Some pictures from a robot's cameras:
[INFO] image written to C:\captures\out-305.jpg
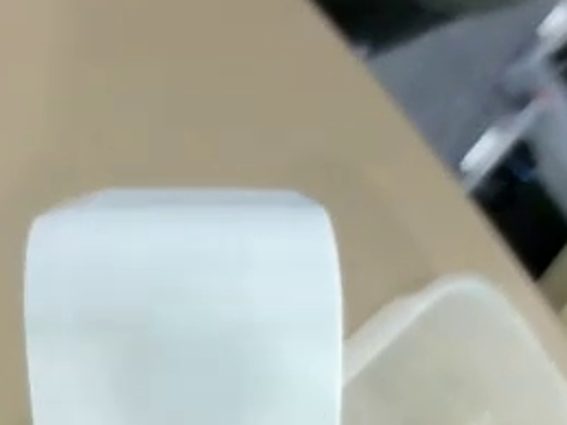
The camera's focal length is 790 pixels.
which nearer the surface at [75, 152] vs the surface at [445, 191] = the surface at [75, 152]
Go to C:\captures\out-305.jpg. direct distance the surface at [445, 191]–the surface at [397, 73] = 112 centimetres
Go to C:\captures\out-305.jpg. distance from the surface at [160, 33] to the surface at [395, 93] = 118 centimetres
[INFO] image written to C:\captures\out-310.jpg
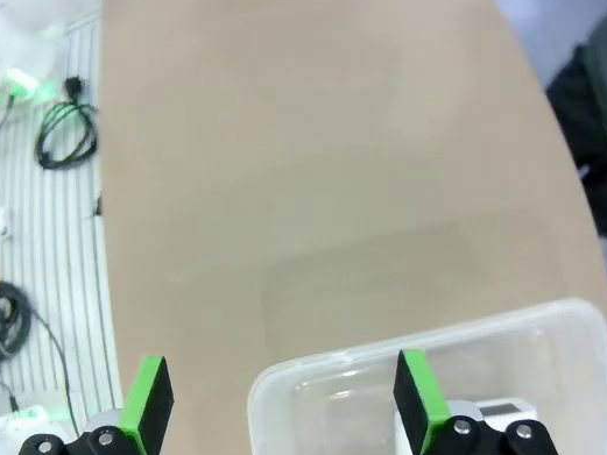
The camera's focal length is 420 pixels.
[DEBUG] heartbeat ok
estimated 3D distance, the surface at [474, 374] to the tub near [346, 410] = 14 centimetres
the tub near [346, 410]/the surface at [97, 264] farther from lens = the surface at [97, 264]
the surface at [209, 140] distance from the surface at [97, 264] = 31 centimetres
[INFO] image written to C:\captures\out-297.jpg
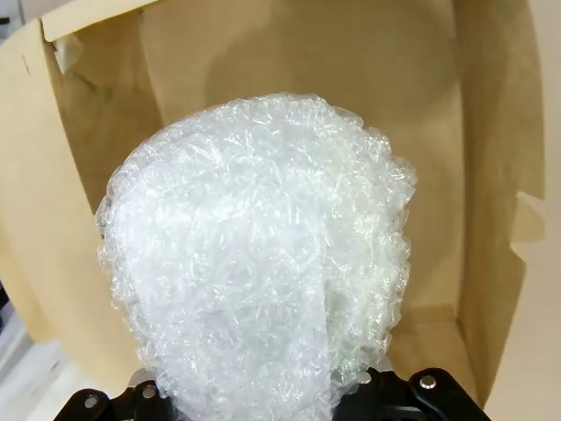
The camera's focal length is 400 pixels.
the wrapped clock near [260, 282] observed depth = 8 centimetres
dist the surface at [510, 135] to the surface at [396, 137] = 8 centimetres
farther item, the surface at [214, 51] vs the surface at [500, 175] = the surface at [214, 51]
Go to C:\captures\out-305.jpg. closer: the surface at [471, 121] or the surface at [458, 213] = the surface at [458, 213]
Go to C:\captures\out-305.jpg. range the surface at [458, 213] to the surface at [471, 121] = 117 centimetres
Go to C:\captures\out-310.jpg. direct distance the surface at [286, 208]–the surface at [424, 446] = 39 centimetres
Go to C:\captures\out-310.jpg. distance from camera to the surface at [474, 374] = 41 centimetres
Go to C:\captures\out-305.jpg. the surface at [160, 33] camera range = 58 centimetres
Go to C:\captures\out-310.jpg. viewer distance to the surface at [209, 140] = 52 centimetres
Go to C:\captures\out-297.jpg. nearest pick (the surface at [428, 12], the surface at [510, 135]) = the surface at [510, 135]
